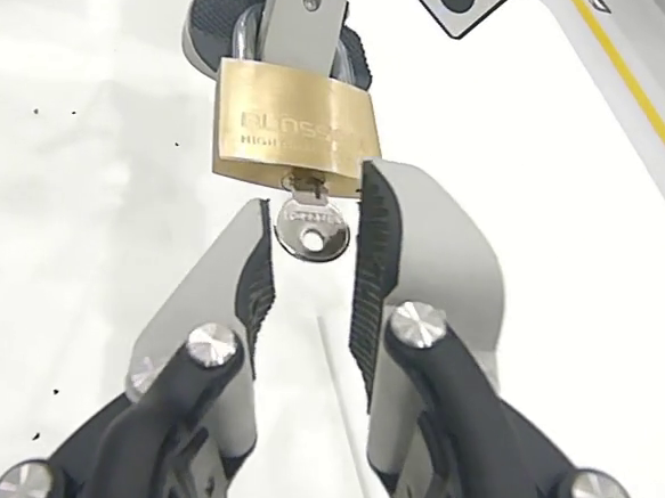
The span of the silver key from edge to edge is 0.018 meters.
Measured in 3D, the distance from the brass padlock at x=293, y=136 to the silver key at x=310, y=227 is 0.025 meters.
Seen from the camera, the silver key lies at a depth of 0.146 meters.
